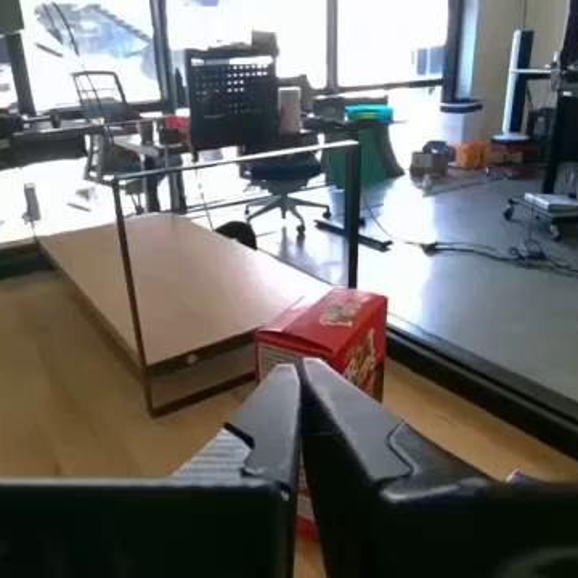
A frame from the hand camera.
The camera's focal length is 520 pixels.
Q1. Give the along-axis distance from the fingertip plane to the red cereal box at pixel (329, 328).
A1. roughly 13.5 cm

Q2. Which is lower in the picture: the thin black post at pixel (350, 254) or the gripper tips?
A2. the gripper tips

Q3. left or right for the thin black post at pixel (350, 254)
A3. right

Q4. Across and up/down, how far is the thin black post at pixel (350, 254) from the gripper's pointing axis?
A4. right by 7.5 cm, down by 7.7 cm

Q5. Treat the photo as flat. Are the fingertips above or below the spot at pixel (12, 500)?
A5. above

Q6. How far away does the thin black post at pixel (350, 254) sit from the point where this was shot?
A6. roughly 45.9 cm

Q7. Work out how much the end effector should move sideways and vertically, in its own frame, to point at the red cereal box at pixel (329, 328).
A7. right by 2.7 cm, down by 5.1 cm

